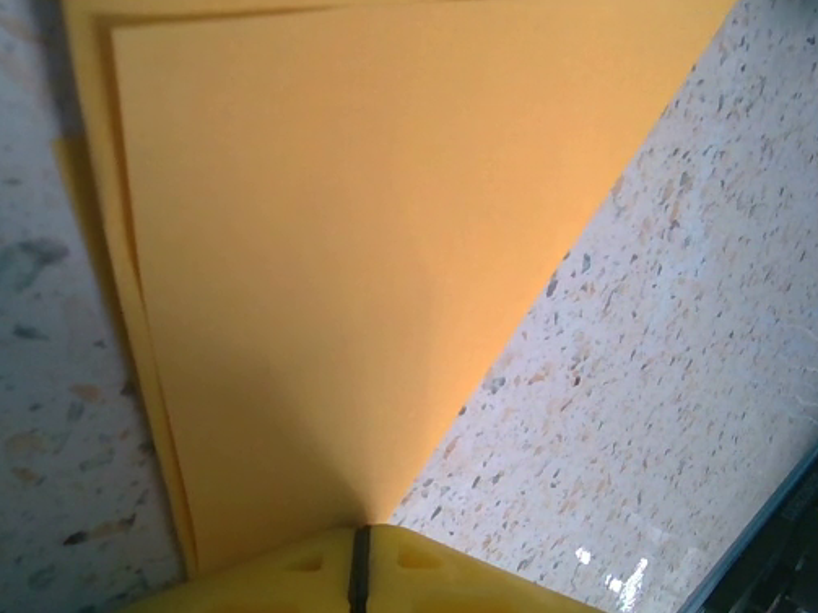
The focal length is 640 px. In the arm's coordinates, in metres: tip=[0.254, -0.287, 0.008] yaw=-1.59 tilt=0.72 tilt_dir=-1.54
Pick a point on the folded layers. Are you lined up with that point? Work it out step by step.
Folded layers: pixel (381, 246)
Spot straight below the gripper: (350, 553)
Offset right in the image ≈ 0.003 m
Offset up in the image ≈ 0.048 m
Image right, in the arm's axes = (cos(yaw), sin(yaw)) = (cos(-1.59), sin(-1.59)) = (-0.019, -1.000)
Image up, in the arm's axes = (-sin(yaw), cos(yaw)) = (1.000, -0.019)
Move = offset right · image right + offset up · image up = 0.003 · (-0.019, -1.000) + 0.048 · (1.000, -0.019) = (0.048, -0.004) m
New position = tip + move = (0.254, -0.287) + (0.048, -0.004) = (0.302, -0.291) m
Length of the move = √(0.048² + (-0.004)²) = 0.048 m
Lined up (within 0.02 m)? 0.048 ≥ 0.02, so no
